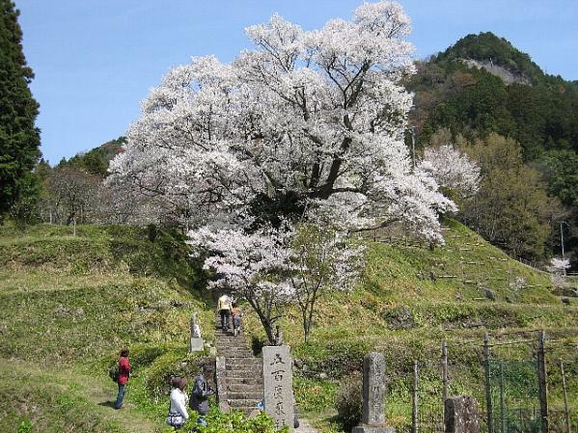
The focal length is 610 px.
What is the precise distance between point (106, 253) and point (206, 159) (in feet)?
21.6

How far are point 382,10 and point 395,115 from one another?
4282 mm

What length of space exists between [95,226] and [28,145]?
18.2ft

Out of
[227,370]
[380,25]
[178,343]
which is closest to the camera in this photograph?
[227,370]

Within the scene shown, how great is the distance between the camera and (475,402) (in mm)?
9568

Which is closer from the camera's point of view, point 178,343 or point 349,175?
point 178,343

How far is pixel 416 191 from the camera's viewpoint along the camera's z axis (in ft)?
82.2

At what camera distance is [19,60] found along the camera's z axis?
33668 millimetres

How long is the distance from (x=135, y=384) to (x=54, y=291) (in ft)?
24.8

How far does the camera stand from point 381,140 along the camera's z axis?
24.4 metres

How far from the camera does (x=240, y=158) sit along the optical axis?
26877mm

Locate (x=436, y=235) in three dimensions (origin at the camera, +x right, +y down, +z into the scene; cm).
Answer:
(622, 81, 2559)

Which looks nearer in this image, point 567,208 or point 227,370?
point 227,370

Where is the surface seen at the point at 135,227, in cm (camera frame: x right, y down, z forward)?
(-784, 54, 3105)

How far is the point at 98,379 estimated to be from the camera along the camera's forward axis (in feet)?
61.2

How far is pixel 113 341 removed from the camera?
2169 cm

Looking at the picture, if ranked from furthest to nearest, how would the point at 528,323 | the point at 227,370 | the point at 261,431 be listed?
the point at 528,323
the point at 227,370
the point at 261,431

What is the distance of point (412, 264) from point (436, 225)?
10.2 m

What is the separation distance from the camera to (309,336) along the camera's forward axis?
21046 mm

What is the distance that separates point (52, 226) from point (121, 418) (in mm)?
20017

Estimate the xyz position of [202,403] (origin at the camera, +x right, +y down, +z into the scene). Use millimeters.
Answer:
(-1594, 3436, 11150)

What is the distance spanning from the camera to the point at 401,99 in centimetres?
2489

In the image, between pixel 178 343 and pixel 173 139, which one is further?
pixel 173 139
